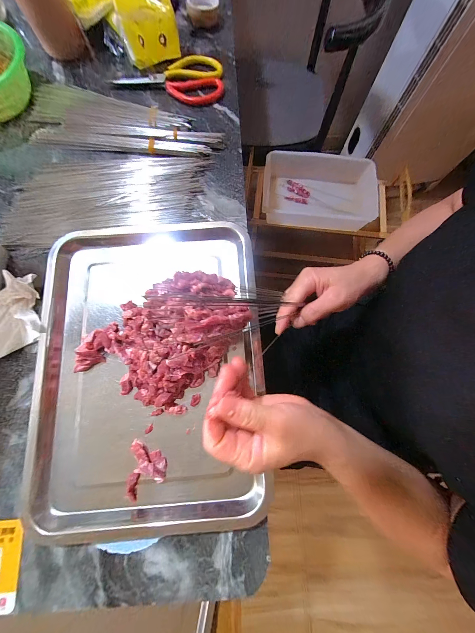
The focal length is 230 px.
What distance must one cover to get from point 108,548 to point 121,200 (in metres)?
0.473

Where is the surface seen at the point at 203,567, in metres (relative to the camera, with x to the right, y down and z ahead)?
(-0.040, 0.292, 0.272)

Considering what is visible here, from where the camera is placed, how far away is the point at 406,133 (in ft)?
2.961

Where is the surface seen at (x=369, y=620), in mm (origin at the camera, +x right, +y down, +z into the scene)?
(516, 1191, 912)

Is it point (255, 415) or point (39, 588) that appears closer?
point (255, 415)

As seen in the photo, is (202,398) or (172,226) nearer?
(202,398)

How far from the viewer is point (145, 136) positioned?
40.4 cm

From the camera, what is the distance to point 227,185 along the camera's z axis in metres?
0.389

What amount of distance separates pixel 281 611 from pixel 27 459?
1.208 m

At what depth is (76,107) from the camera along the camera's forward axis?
42.2 cm

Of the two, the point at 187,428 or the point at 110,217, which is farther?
the point at 110,217

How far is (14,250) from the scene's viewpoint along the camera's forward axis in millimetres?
364

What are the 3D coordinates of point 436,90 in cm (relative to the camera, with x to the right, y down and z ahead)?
(65.3, -74.3, 76.4)

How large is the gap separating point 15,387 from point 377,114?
1.489m

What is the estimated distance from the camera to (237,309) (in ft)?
0.857

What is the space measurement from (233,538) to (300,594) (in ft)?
3.466

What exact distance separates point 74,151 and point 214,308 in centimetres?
41.9

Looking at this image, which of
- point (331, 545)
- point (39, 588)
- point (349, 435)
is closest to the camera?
point (349, 435)

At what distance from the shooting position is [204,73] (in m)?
0.435

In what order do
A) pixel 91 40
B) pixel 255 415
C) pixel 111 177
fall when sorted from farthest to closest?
pixel 91 40
pixel 111 177
pixel 255 415

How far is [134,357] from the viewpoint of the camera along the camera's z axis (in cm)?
29.8

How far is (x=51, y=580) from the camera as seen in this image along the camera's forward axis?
0.270m

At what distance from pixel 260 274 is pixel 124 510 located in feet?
3.081
